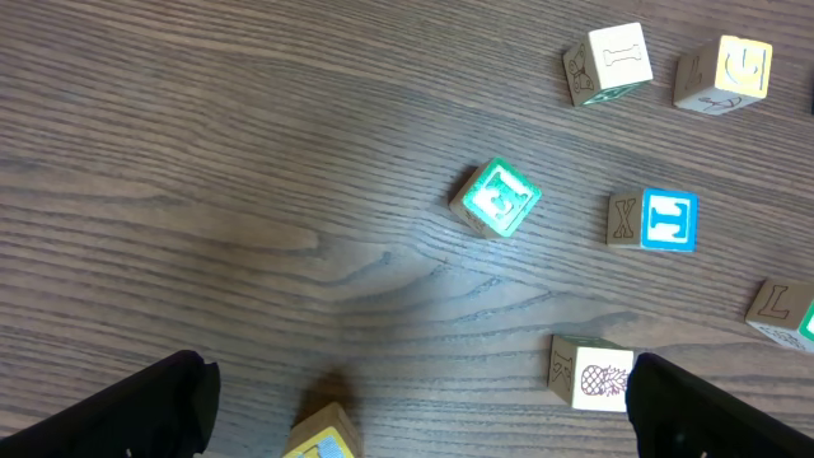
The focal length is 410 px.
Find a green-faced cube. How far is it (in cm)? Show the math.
Pixel: (497, 199)
Endpoints: (469, 178), (521, 221)
Span in the image = sqrt((521 - 469)^2 + (221 - 178)^2) = 67 px
Actual span: about 3.3 cm
Depth = focal length * actual span / span in the image = 410 * 3.3 / 67 = 20.2 cm
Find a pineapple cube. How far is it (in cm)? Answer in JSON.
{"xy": [595, 377], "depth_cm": 20.3}
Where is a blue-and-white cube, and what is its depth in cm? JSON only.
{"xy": [668, 219], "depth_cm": 21.0}
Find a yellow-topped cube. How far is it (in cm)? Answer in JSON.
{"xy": [323, 437], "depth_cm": 18.7}
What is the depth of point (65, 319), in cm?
20.7
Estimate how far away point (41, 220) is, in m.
0.21
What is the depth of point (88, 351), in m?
0.21
